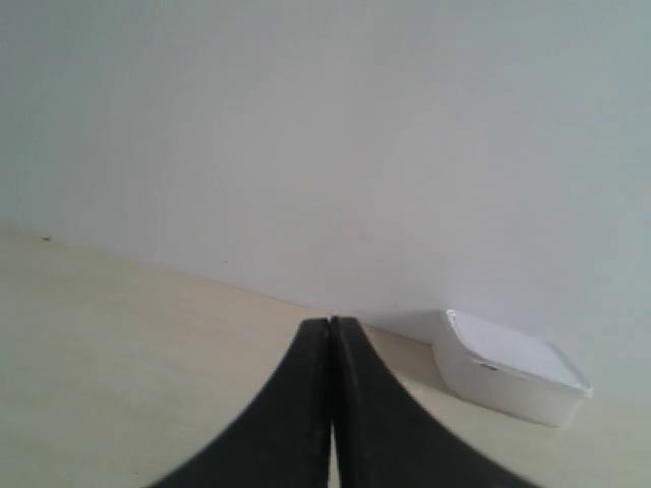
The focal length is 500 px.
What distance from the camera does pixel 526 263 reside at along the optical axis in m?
0.714

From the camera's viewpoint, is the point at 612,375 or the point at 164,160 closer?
the point at 164,160

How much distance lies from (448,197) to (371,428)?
0.629 metres

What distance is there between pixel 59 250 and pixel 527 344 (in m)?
0.643

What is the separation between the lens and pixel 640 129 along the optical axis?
2.137 feet

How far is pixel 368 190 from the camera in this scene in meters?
0.668

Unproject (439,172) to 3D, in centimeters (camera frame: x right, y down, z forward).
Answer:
(15.4, -6.5, 66.3)

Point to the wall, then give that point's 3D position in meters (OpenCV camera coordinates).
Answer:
(327,142), at (0.004, -0.102, 0.644)

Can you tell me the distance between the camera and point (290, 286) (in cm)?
71.1

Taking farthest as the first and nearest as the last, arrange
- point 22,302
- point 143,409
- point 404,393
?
point 22,302
point 143,409
point 404,393

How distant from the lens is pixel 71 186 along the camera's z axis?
65.0 cm

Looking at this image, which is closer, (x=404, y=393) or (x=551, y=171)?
(x=404, y=393)

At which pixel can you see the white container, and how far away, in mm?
(506, 374), 603 mm

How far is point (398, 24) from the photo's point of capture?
595 mm

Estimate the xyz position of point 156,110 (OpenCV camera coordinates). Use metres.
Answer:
(-0.207, -0.138, 0.622)

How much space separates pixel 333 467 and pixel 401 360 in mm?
273

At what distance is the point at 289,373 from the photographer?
89mm

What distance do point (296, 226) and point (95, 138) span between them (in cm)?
27.6

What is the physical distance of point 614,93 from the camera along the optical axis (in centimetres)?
63.4
